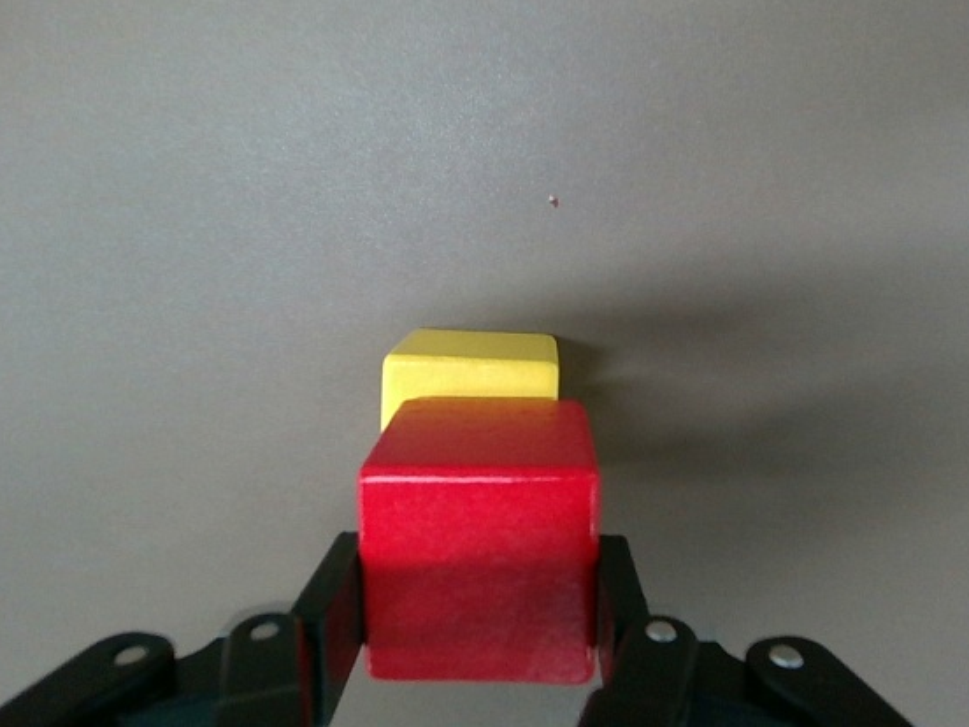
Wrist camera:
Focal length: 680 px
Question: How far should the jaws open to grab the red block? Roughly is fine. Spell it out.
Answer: Fifty millimetres

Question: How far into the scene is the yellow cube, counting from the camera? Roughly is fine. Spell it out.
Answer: One hundred ninety-four millimetres

